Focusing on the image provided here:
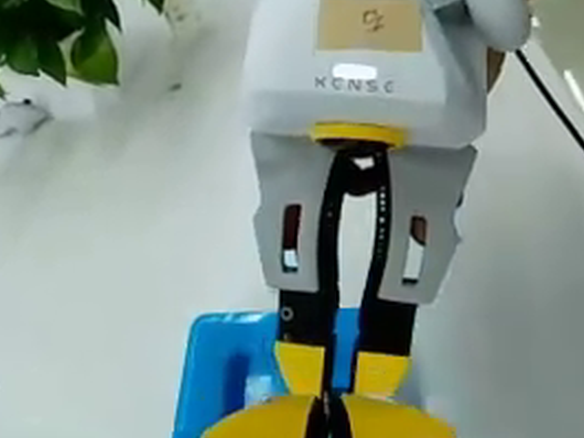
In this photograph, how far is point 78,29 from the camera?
0.468m

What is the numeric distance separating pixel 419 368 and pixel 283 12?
256 millimetres

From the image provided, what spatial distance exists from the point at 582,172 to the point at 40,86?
682 mm

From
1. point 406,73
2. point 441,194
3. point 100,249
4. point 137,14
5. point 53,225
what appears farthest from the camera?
point 137,14

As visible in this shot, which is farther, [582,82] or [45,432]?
[582,82]

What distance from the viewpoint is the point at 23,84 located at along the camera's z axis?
57.7cm

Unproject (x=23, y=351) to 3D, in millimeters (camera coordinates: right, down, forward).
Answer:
(-251, 126, 370)

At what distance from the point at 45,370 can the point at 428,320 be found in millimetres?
322

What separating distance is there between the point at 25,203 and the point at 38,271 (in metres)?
0.130

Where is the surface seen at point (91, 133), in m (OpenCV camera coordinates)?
(-0.272, -0.111, 0.578)

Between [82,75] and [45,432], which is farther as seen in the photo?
[82,75]

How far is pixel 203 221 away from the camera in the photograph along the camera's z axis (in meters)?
0.426

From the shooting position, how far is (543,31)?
1.781 m

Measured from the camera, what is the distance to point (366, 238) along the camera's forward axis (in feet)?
1.226

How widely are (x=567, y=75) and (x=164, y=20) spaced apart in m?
1.552

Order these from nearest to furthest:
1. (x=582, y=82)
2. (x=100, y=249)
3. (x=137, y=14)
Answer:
1. (x=100, y=249)
2. (x=137, y=14)
3. (x=582, y=82)

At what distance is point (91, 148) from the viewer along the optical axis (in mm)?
552

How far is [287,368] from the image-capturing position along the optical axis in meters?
0.184

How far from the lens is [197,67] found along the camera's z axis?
0.622 m

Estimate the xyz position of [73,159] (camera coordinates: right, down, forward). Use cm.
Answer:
(-28.0, -7.2, 54.6)

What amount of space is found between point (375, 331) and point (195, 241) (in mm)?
265

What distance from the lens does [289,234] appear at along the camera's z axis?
0.181 meters

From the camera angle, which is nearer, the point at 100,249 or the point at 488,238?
the point at 488,238
